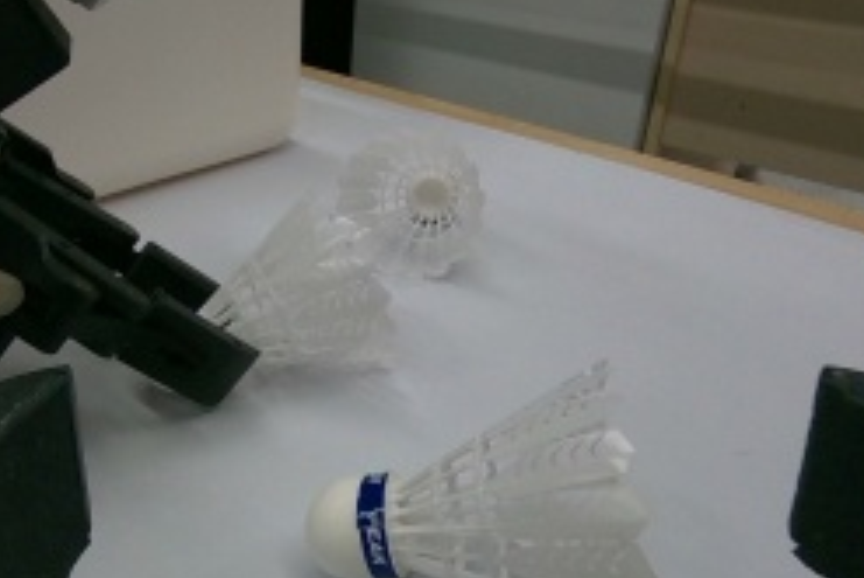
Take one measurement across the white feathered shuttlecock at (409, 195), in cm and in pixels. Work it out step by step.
Physical span ≈ 5.9 cm
Endpoints: (409, 134), (409, 271)
Span in pixels = 271 − 134 = 137 px
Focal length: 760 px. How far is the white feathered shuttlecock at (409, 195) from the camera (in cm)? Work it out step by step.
Depth = focal length × physical span / span in pixels = 760 × 5.9 / 137 = 32.7 cm
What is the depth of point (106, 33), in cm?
34.7
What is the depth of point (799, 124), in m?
1.311
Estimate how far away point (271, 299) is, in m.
0.252
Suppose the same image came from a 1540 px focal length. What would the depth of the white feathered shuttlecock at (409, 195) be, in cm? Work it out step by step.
Depth = focal length × physical span / span in pixels = 1540 × 5.9 / 137 = 66.3 cm
